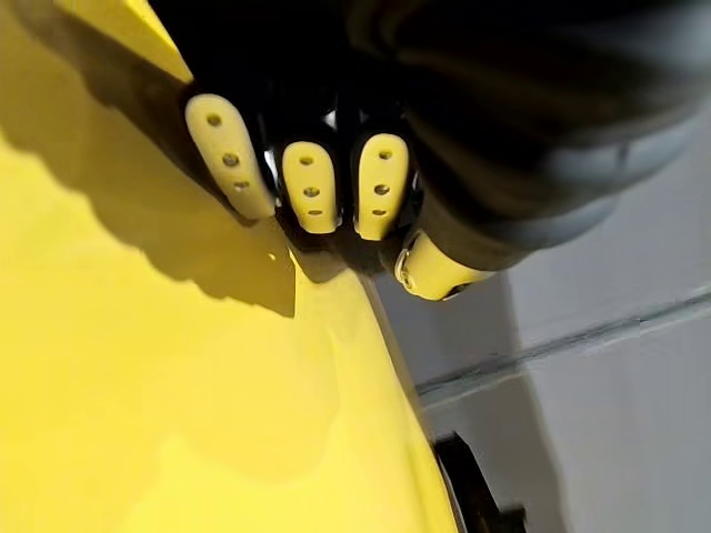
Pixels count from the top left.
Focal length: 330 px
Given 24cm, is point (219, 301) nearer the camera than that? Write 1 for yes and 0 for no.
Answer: 1
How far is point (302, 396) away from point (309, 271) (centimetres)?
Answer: approx. 5.5cm
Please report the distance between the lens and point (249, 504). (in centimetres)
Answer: approx. 6.5cm
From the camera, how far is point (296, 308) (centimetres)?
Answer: approx. 14.7cm
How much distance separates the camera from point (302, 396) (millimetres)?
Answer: approx. 101mm
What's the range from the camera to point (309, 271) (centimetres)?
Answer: approx. 14.0cm
